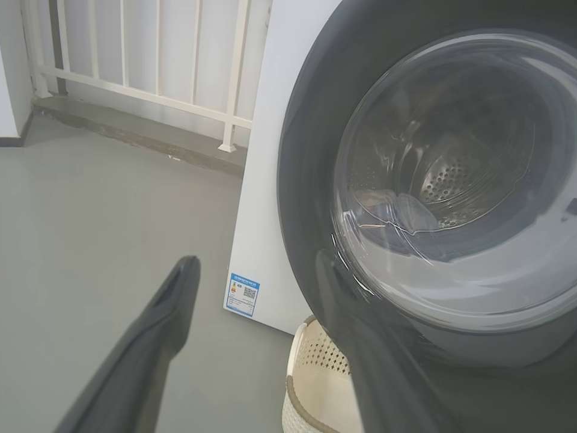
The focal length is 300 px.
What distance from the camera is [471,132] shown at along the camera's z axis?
1.370 ft

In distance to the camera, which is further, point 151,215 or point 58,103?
point 58,103

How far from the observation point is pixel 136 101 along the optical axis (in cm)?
127.9

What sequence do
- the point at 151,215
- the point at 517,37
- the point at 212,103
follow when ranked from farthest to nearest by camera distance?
the point at 212,103 → the point at 151,215 → the point at 517,37

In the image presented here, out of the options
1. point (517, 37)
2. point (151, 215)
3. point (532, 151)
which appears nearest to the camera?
point (517, 37)

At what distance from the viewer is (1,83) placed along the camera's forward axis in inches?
37.66

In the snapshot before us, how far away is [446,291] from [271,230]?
30.9cm

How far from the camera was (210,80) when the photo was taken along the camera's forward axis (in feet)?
3.679

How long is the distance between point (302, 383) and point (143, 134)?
1.145 meters

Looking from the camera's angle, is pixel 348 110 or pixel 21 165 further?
pixel 21 165

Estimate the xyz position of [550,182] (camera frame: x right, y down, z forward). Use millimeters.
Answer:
(351, -46, 405)

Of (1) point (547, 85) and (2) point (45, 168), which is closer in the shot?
(1) point (547, 85)

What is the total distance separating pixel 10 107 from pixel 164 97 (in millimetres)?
584

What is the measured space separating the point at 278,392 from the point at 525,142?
1.817 feet

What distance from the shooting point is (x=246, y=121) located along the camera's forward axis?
116.4 centimetres

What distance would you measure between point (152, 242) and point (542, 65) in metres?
0.857

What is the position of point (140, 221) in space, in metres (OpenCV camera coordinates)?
(-0.457, 0.016, 0.872)

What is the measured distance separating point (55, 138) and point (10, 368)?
1.166 metres

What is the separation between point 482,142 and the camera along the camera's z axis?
0.420m

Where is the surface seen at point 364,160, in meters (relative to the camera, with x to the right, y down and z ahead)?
(0.114, -0.085, 0.452)

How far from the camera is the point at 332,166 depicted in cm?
43.6

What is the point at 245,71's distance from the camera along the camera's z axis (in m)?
1.089

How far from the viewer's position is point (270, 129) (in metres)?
0.443
